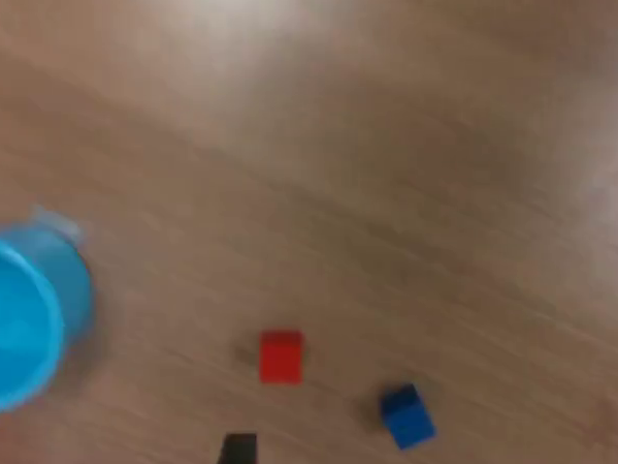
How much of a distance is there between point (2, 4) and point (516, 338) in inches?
14.73

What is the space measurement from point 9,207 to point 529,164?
0.321 metres

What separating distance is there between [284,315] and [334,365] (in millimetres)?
47

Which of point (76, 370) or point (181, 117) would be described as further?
point (76, 370)

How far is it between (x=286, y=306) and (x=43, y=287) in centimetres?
14.7

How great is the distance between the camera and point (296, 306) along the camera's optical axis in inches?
15.91

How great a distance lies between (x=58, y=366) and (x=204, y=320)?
98mm

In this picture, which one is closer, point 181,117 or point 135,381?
point 181,117

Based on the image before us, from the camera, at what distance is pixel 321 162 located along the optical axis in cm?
38.8

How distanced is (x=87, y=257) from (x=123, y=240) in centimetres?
2.5

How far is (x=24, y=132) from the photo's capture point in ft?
1.259

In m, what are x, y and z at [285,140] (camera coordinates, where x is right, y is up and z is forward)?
(-0.015, 0.056, 0.386)

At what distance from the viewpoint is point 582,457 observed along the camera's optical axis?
426 mm

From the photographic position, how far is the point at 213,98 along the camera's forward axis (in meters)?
0.381

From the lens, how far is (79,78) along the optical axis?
379mm

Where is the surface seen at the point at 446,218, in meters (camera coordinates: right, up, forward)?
(0.086, 0.008, 0.395)

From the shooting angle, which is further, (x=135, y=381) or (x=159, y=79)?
(x=135, y=381)

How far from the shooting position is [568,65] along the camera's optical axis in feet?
1.250

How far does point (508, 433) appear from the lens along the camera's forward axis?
422 millimetres

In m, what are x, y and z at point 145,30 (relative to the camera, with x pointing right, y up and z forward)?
(-0.096, 0.119, 0.375)

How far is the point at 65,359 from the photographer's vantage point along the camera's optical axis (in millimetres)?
408
